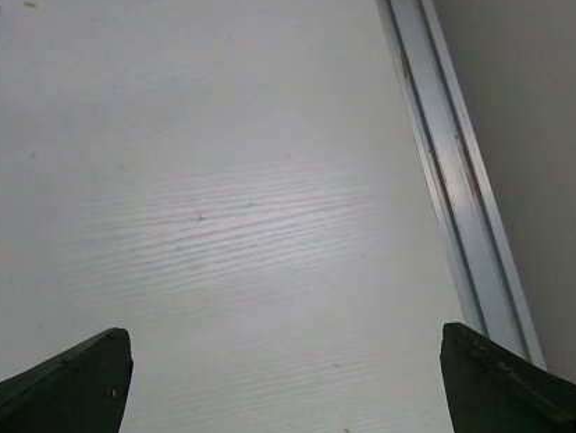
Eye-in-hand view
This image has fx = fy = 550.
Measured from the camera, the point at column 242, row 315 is 38.1 cm away.
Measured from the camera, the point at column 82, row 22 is 43.5 cm away.
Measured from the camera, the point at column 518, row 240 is 45.7 cm away.
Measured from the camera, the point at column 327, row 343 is 38.4 cm away.
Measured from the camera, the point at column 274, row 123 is 43.3 cm away.
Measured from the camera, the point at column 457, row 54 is 50.5 cm away.
